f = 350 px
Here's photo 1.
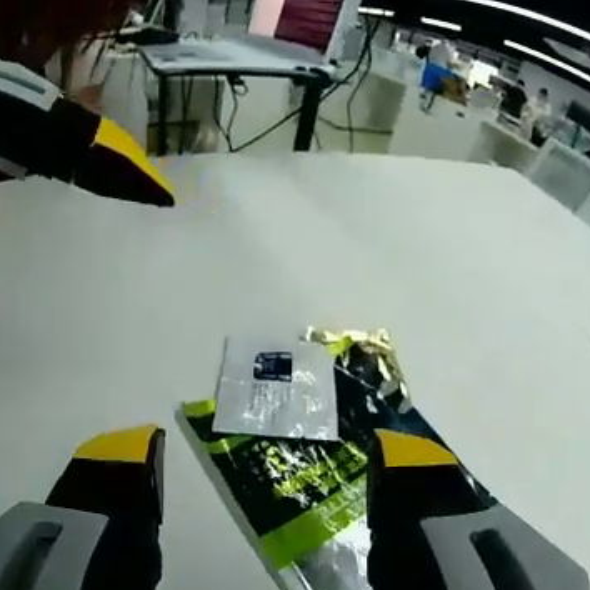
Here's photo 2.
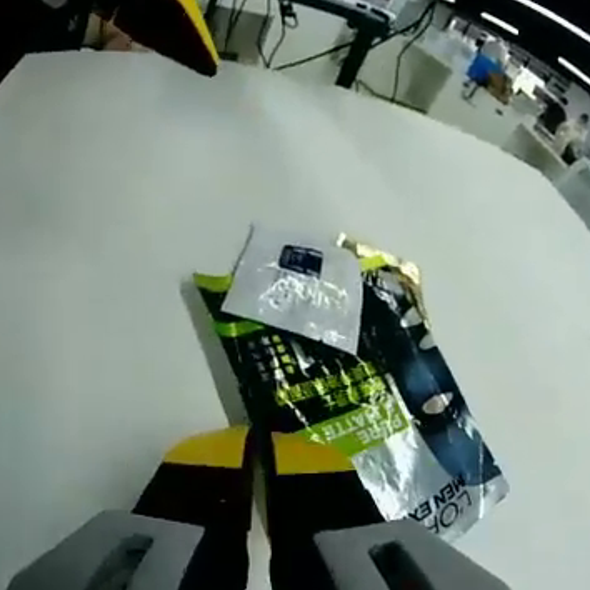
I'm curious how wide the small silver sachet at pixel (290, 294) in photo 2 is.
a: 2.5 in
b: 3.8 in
a: 2.5 in
